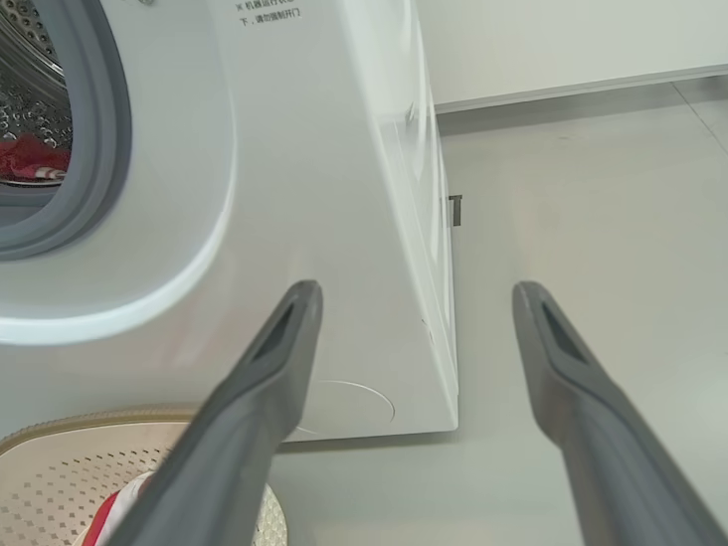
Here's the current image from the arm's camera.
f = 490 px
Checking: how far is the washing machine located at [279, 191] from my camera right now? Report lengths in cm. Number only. 27.2
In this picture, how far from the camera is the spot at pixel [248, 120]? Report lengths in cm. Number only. 24.3
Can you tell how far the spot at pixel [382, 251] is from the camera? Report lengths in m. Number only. 0.299
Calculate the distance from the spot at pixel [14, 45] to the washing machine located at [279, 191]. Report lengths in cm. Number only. 50.9
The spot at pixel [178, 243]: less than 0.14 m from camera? No.
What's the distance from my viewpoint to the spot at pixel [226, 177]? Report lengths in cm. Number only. 28.4
